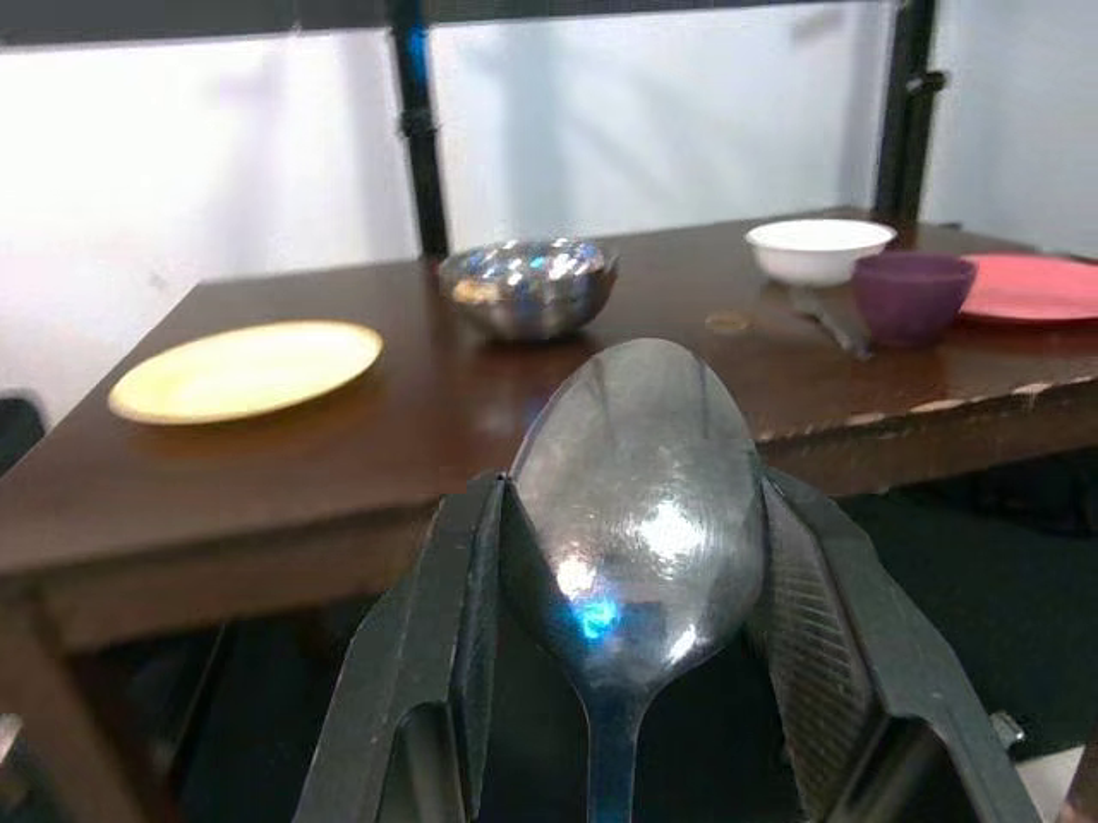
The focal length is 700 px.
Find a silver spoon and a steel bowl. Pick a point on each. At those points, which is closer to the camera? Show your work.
Silver spoon: pixel (635, 470), depth ≈ 9.7 cm
Steel bowl: pixel (536, 290), depth ≈ 59.1 cm
Compare the depths: 9.7 < 59.1
Closer: silver spoon
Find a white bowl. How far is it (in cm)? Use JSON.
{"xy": [802, 252], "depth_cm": 71.6}
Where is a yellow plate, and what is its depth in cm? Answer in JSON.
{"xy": [246, 372], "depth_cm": 61.8}
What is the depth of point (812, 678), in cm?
7.9
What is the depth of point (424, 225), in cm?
108.5
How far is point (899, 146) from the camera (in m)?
1.158
